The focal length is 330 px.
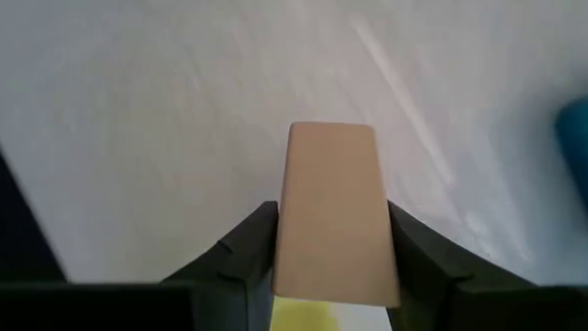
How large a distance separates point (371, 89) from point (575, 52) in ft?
0.48

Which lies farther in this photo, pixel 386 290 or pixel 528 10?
pixel 528 10

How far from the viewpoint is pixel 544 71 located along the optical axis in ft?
0.75

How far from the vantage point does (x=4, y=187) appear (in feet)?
0.79

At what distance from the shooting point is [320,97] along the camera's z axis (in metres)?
0.23

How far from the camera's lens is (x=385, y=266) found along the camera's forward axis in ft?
0.25

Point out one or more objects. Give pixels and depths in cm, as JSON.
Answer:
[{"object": "tan block", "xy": [332, 213], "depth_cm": 8.5}]

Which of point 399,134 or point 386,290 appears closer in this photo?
point 386,290

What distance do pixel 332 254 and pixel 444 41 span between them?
0.21m

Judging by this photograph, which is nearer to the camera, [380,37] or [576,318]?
[576,318]

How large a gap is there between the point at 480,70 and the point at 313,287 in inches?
8.78

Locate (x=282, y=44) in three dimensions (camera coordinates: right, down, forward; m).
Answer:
(-0.008, -0.086, 0.233)

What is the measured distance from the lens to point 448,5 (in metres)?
0.23

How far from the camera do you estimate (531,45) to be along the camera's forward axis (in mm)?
228

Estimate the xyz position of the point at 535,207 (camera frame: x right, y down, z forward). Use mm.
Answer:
(172, 30, 231)

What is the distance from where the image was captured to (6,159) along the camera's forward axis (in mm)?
241

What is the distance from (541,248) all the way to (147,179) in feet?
0.94

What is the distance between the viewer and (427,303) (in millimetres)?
70
